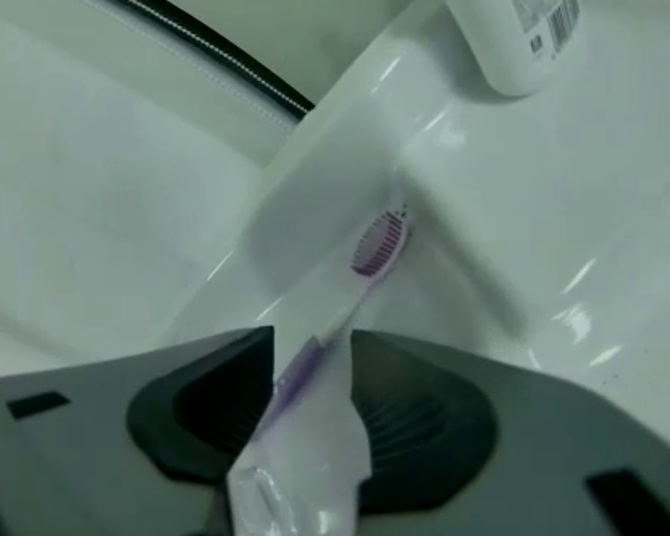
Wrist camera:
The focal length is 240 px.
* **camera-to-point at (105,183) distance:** 95 mm.
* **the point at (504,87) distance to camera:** 64 mm.
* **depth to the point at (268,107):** 228 mm.
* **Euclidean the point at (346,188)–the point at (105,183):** 132 mm.
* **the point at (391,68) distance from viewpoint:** 76 mm.
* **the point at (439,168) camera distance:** 89 mm.
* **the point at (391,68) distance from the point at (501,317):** 101 mm.
